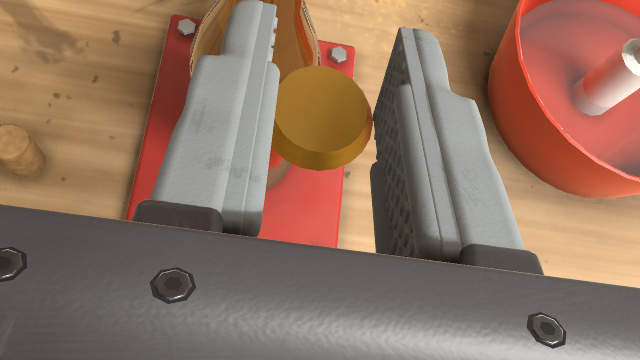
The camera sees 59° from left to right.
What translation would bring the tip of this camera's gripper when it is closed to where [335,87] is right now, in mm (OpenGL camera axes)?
(2, -5, -7)

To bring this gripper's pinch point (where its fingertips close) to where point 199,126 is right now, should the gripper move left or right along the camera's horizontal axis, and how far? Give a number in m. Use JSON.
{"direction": "left", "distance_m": 0.023}

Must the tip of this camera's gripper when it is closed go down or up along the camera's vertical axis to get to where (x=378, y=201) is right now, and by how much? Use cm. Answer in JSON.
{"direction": "down", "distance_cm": 3.6}

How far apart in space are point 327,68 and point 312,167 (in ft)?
0.093

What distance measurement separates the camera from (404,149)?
10.8cm

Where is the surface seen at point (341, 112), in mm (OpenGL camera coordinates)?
(6, 18, -155)

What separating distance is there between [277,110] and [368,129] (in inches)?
1.02

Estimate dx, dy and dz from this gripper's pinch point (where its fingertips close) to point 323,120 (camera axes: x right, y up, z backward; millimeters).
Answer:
(-1, -15, -3)

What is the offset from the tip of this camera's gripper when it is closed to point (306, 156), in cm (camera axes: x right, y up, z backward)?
(-0.6, -2.5, -0.1)

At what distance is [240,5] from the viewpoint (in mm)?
135

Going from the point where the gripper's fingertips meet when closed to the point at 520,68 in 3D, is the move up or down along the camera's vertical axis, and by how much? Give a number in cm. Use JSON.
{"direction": "up", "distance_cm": 4.3}

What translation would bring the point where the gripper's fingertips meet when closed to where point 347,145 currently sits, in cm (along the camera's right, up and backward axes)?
(0.5, -2.2, -0.2)

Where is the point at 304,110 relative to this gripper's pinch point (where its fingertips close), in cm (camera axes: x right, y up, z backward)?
(-0.6, -1.2, -0.3)

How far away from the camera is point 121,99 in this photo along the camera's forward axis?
0.400 meters

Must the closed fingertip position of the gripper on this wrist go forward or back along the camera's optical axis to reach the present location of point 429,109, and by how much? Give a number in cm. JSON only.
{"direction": "back", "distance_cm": 3.4}

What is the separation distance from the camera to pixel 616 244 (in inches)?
16.82

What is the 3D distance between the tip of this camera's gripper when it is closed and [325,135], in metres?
0.019

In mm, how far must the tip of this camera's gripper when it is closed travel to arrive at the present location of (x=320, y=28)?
307

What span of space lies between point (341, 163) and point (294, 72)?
28mm

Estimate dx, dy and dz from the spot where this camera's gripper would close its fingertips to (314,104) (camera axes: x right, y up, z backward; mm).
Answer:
(-4, -10, -4)
